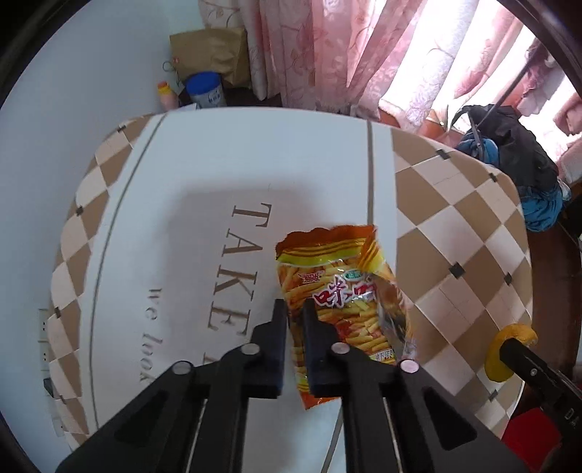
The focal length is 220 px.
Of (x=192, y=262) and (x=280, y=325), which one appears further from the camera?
(x=192, y=262)

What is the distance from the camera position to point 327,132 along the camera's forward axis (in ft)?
0.62

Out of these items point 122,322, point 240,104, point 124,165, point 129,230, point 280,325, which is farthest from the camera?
point 240,104

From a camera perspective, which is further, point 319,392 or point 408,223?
point 408,223

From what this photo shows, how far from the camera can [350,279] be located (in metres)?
0.13

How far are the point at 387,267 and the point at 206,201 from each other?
144mm

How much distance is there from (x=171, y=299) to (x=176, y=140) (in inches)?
6.31

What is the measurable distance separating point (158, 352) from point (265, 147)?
194 mm

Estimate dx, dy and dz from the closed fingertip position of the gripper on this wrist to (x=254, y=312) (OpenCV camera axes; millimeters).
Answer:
(-26, 8, 16)

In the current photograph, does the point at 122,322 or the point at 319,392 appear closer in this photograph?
the point at 319,392

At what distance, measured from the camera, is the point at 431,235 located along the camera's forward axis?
0.528 ft

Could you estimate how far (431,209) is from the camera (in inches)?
6.59

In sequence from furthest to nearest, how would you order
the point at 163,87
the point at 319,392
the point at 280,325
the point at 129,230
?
the point at 163,87, the point at 129,230, the point at 280,325, the point at 319,392

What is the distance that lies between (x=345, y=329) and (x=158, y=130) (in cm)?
27.2

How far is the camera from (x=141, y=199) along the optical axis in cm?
17.4

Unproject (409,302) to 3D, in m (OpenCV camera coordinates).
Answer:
(0.086, 0.039, 0.147)

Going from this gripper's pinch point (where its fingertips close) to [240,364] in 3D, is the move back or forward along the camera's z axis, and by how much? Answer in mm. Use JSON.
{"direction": "back", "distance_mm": 60}

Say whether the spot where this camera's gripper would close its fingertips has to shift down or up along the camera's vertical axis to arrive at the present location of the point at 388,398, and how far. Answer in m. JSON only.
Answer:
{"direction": "down", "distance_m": 0.021}

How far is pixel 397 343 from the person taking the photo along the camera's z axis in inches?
4.81

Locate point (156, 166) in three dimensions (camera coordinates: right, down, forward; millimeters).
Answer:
(-136, -82, 183)

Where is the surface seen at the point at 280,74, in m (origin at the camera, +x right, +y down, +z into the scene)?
(-0.036, -0.525, 0.522)

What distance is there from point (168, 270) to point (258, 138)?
13.8 cm

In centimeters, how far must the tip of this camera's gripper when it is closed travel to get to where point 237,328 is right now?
4.5

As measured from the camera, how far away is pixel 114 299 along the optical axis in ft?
0.49

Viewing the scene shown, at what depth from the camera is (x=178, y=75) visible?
63.4 cm

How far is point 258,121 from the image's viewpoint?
0.19 m

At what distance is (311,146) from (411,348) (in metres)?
0.18
